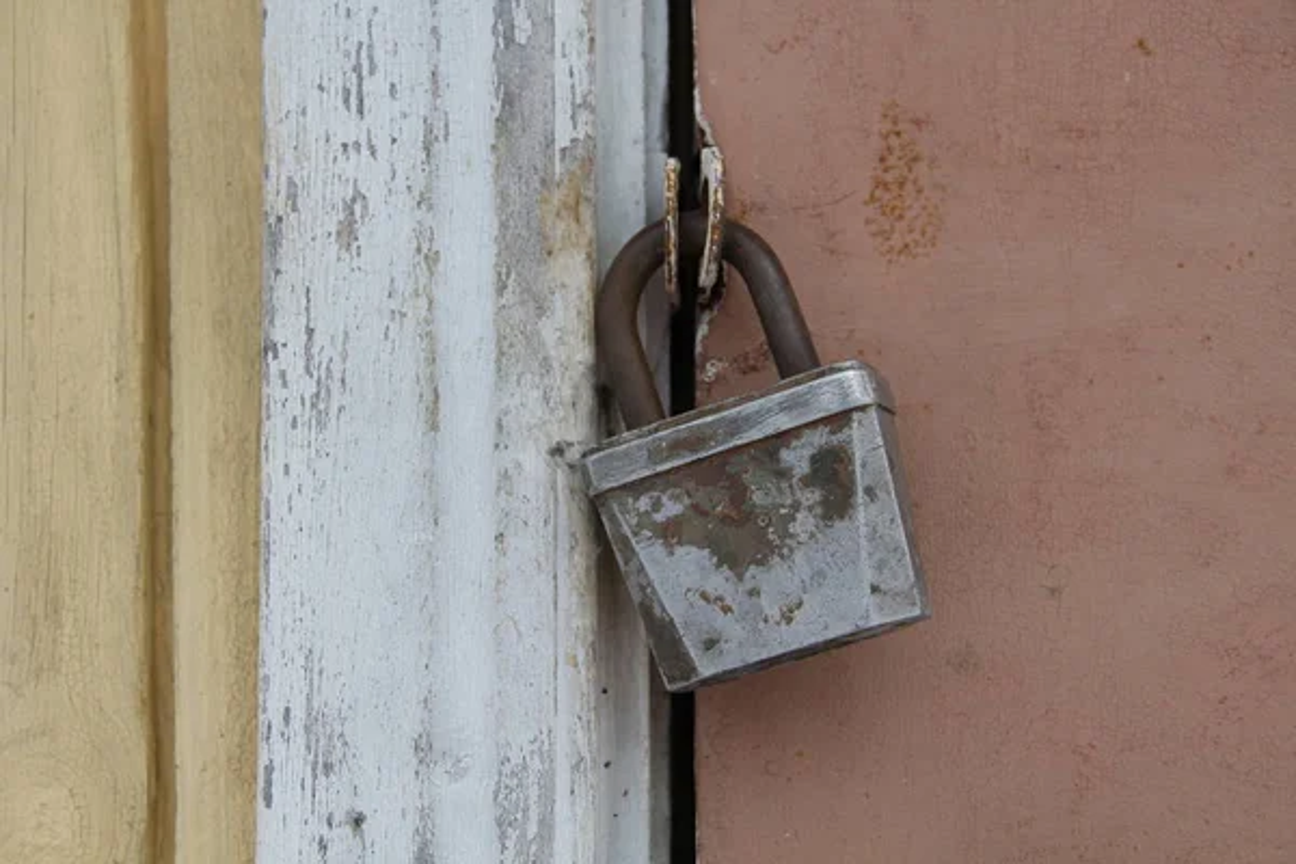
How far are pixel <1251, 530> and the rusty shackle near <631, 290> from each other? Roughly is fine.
19 cm
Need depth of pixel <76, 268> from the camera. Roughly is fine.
58 cm
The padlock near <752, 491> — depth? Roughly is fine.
51 cm
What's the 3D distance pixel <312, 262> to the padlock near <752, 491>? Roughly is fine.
14 cm
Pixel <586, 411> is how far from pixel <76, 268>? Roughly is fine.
16 cm
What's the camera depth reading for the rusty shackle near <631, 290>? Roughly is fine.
54 cm
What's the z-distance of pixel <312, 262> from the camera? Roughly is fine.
55 cm
